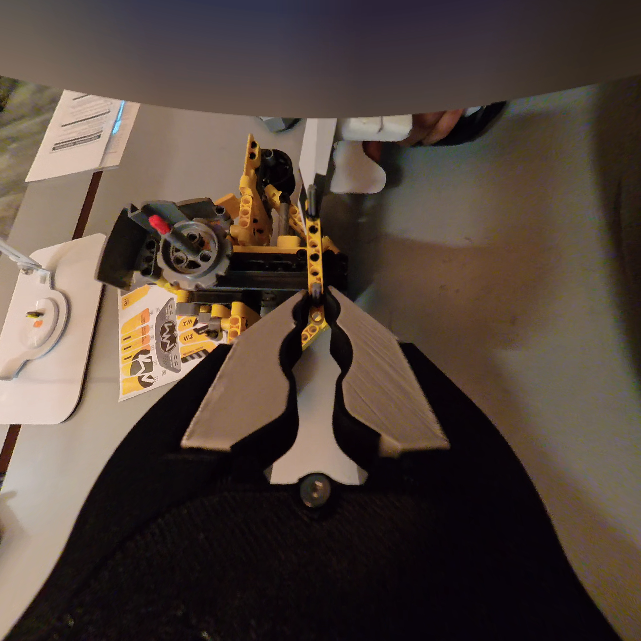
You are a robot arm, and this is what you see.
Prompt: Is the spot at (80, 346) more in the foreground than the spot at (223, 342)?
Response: No

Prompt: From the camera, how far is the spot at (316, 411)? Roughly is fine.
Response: 21 cm

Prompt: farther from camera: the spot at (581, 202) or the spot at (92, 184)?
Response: The spot at (92, 184)

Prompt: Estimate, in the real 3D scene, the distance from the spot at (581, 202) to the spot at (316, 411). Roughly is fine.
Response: 24 cm

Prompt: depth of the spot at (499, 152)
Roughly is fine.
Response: 21 cm

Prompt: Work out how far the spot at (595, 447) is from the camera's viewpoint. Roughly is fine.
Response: 15 cm

